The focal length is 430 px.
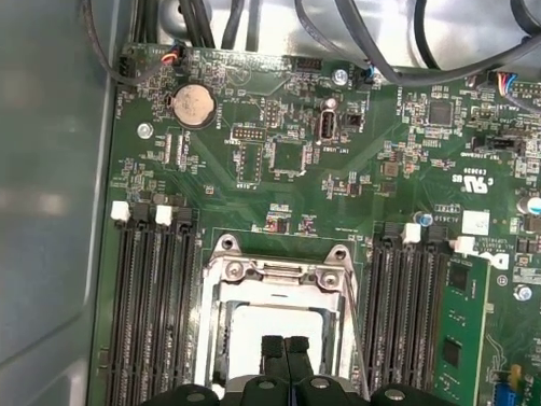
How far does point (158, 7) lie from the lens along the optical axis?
0.225 m

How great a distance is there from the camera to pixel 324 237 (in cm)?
21.3

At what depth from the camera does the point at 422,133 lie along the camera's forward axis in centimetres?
21.4

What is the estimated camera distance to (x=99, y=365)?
0.693ft

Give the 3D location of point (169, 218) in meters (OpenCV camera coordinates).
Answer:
(-0.046, 0.007, 0.196)

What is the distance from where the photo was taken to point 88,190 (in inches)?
7.79

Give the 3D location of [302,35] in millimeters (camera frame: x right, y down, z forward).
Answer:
(17, -90, 225)

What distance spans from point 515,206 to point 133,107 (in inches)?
7.78

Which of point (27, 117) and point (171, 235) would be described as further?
point (171, 235)

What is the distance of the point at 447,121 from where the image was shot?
8.41 inches

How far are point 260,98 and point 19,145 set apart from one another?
112 millimetres

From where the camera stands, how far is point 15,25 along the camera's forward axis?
12.8 cm

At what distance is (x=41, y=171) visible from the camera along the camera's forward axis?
15.4cm

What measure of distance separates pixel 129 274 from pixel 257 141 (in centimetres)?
9.1

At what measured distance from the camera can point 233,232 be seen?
213mm

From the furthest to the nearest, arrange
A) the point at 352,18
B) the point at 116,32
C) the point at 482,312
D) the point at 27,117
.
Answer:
the point at 116,32 > the point at 482,312 > the point at 352,18 > the point at 27,117

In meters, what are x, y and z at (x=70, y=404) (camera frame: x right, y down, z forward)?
(-0.097, 0.098, 0.207)

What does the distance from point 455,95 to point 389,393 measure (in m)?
0.159

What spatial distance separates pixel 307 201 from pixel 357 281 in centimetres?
4.6

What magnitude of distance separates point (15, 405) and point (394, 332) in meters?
0.164

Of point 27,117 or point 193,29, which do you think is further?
point 193,29

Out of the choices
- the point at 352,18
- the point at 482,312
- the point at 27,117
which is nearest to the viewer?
the point at 27,117
